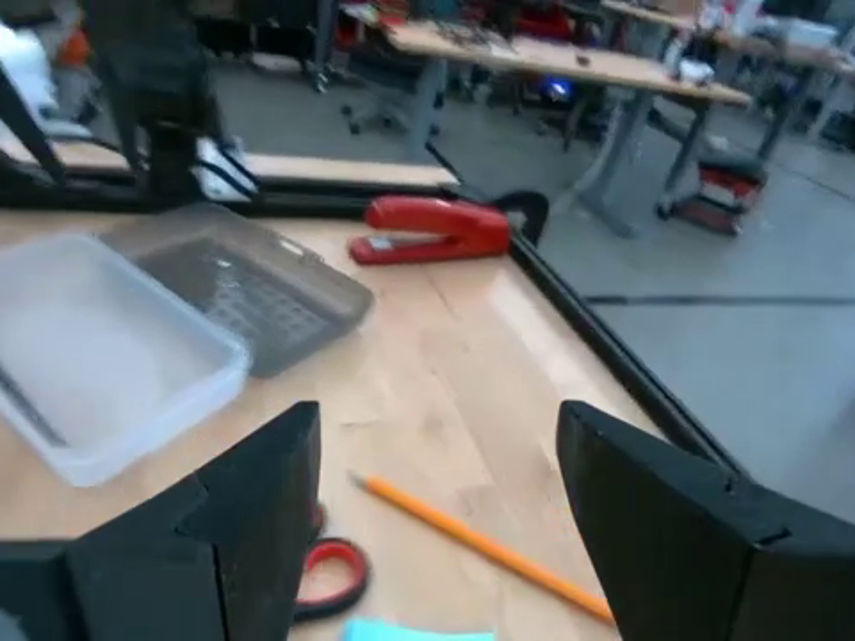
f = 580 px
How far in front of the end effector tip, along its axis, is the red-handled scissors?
15.2 cm
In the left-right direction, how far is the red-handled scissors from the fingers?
left 3.9 cm
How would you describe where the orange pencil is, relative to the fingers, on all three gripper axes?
left 1.4 cm / down 16.2 cm / forward 20.0 cm
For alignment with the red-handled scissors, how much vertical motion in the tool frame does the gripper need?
down 16.7 cm
